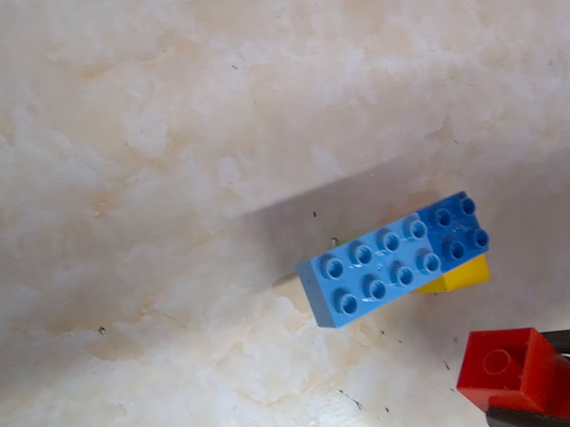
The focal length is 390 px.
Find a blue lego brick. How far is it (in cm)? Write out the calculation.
Position in the image: (389, 261)
Edges: (380, 229), (409, 292)
Size in pixels = √((409 - 380)² + (292 - 229)²) = 69 px
Actual size ≈ 3.1 cm
Distance from the camera = focal length × actual size / size in pixels = 390 × 3.1 / 69 = 17.5 cm
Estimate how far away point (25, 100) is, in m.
0.214
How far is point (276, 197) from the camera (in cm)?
24.1
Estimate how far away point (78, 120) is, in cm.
21.9
